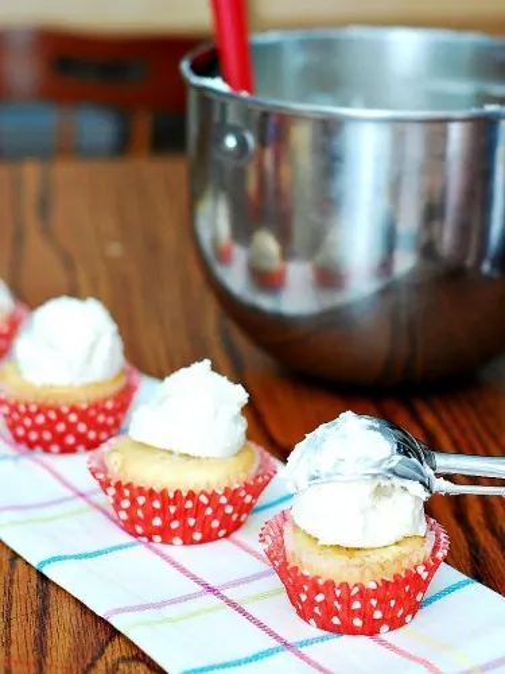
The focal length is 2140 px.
**Quick one: depth of the white frosting swirl @ column 353, row 487? [millimeters] Digits only.**
778

**Quick one: depth of the cupcake @ column 352, row 534? [millimeters] Digits only.**
780

**Quick one: depth of the paper cupcake liner @ column 182, row 506? [millimeters] Digits only.**
846

**Quick one: depth of the spot at column 431, row 139? [millimeters] Digits only.**
912

**Quick one: depth of the spot at column 488, row 383? [millimeters] Digits only.**
1020

**Quick one: depth of the spot at column 428, row 461? [millimeters] Digits only.**
797

